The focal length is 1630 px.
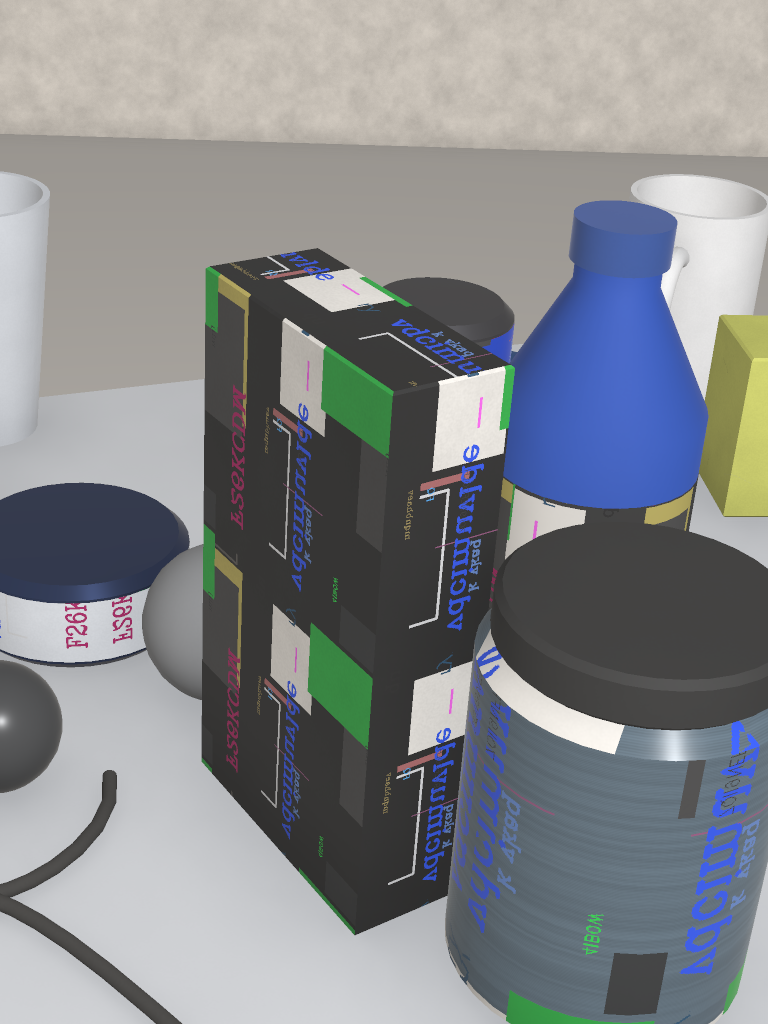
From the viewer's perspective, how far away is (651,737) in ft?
1.29

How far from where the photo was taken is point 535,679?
40.3 centimetres

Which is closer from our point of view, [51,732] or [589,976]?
[589,976]

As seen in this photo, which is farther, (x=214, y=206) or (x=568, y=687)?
(x=214, y=206)

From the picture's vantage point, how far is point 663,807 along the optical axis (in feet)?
1.31

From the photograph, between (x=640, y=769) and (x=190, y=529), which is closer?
(x=640, y=769)

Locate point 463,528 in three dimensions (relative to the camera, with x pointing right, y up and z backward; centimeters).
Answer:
(2.1, -0.4, -43.1)

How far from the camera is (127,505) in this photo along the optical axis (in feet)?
2.06

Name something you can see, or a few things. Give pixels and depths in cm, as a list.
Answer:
- can [80, 571]: 58.5 cm

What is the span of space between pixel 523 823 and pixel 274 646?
10.2 cm

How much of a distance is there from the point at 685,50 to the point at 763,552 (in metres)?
3.28

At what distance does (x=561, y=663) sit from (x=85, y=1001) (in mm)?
171

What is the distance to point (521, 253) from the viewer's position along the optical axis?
3206 millimetres

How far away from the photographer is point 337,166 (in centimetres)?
362.7

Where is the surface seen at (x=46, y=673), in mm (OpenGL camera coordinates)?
(-122, -58, -589)

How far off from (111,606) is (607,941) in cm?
23.5

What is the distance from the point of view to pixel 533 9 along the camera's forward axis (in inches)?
144.56

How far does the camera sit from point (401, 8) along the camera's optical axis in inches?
143.33
